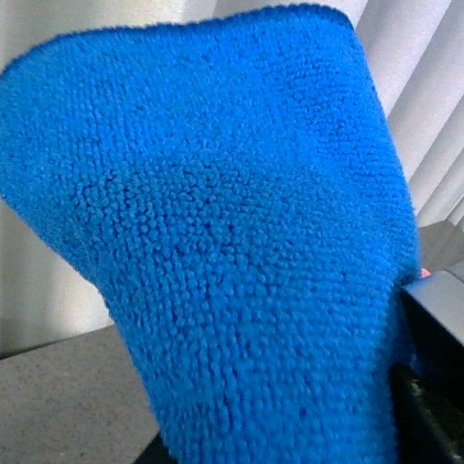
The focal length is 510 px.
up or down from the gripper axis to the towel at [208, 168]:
up
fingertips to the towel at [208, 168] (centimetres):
4.6
